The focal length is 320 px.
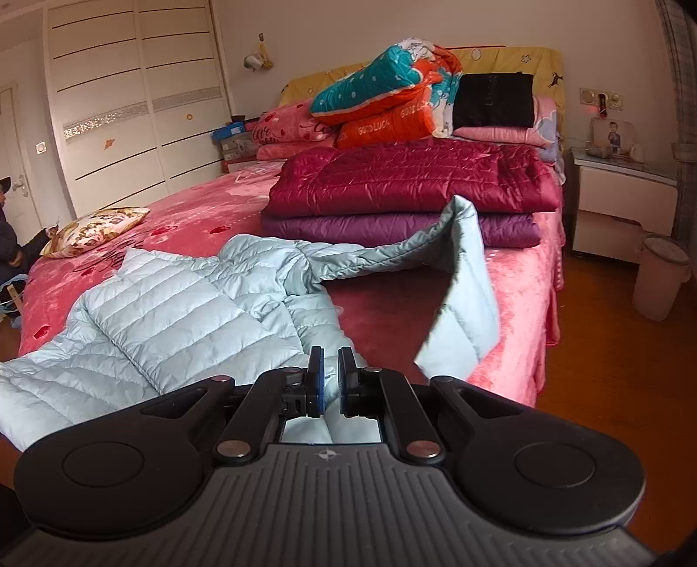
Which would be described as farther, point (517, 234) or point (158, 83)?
point (158, 83)

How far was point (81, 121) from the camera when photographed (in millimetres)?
1662

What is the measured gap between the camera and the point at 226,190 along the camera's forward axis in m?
1.200

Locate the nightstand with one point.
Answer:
[623, 196]

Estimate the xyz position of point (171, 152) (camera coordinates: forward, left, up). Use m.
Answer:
(2.352, 1.392, 1.089)

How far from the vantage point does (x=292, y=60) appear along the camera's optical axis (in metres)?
1.996

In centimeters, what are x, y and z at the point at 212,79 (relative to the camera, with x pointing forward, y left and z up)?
(244.9, 114.4, 188.1)

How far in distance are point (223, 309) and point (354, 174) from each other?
31.3cm

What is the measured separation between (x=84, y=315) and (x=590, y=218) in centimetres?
159.2

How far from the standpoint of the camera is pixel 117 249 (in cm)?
76.8

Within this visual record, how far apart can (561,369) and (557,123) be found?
1.018 m

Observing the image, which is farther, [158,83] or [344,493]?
[158,83]

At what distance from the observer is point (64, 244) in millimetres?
773

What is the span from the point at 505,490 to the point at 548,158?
1.341 m

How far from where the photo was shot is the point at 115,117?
1872 mm

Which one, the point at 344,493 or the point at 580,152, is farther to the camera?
the point at 580,152

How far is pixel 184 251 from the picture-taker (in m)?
0.628

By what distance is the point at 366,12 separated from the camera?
148.1 cm
